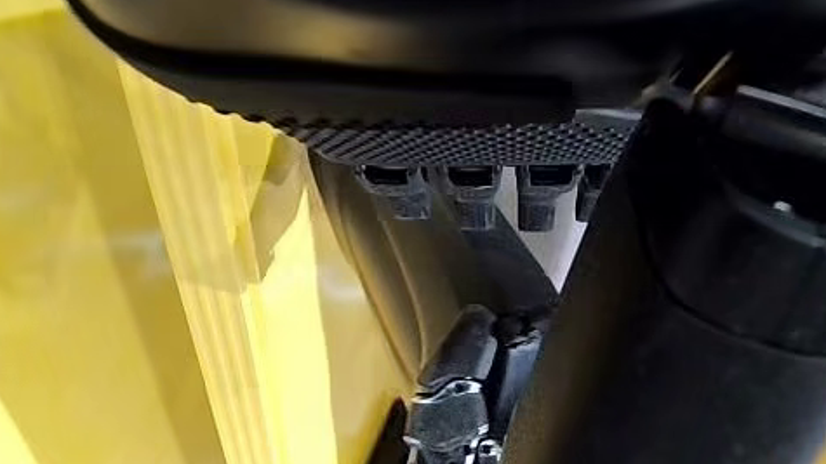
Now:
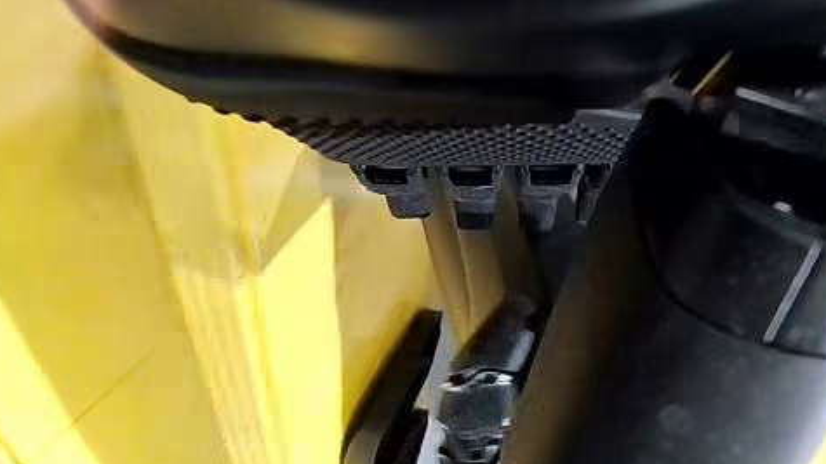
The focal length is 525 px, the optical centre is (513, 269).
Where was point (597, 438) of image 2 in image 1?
on the gripper
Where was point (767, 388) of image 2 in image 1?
on the gripper
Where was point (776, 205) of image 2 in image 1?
on the gripper
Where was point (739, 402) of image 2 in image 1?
on the gripper
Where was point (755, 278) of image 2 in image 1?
on the gripper
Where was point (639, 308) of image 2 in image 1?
on the gripper
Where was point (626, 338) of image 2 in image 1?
on the gripper
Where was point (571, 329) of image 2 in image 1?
on the gripper
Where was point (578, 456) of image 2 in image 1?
on the gripper
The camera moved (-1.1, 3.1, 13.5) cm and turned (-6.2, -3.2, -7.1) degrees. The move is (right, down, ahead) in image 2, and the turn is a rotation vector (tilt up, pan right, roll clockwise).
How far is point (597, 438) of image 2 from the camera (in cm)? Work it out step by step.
Match in image 1: it moves with the camera, so can't triangulate
Depth ~ 7.3 cm
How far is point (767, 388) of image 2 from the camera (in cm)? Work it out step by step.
Match in image 1: it moves with the camera, so can't triangulate
Depth ~ 6.3 cm
